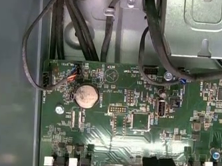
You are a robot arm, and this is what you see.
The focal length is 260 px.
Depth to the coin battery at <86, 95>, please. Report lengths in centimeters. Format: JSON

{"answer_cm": 22.7}

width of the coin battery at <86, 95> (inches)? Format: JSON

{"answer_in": 0.8}

